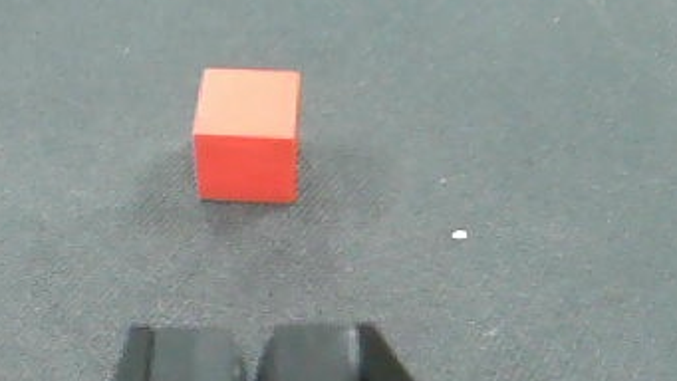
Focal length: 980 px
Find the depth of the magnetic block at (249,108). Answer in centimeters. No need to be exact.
34
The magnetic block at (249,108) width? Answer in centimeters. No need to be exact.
4
